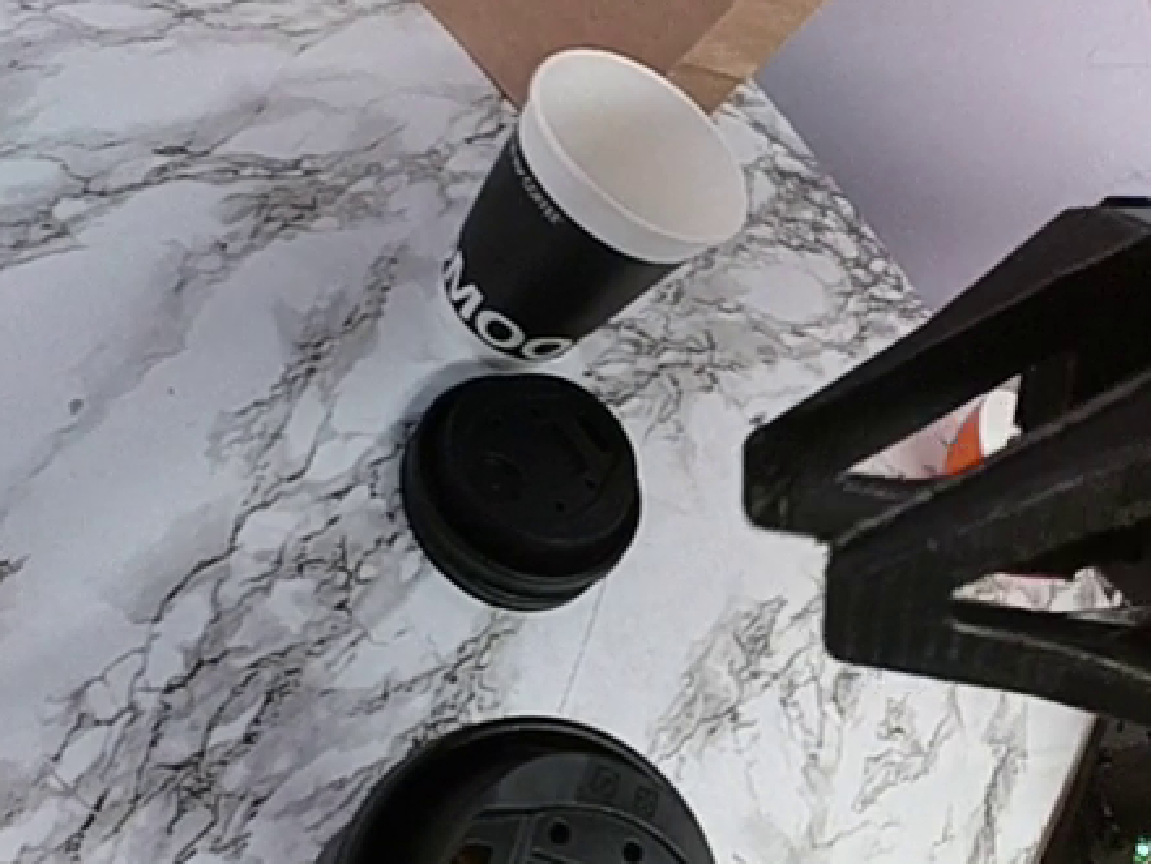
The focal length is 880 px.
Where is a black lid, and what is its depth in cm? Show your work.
Location: (523, 494)
Edge pixels: (403, 493), (638, 493)
Span in pixels = 638 - 403 = 235 px
True span ≈ 8.3 cm
Depth = focal length · true span / span in pixels = 880 · 8.3 / 235 = 31.1 cm
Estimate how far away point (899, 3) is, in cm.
55.3
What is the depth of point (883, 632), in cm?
10.3
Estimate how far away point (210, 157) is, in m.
0.304
